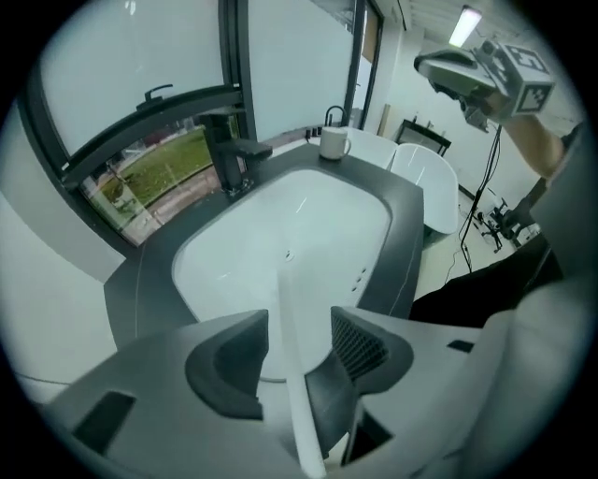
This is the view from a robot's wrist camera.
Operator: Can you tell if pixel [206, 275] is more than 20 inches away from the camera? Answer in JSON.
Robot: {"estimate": false}
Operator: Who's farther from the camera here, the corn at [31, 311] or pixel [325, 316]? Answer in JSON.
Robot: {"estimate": null}
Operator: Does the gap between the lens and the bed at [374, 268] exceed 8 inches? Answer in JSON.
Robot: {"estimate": null}
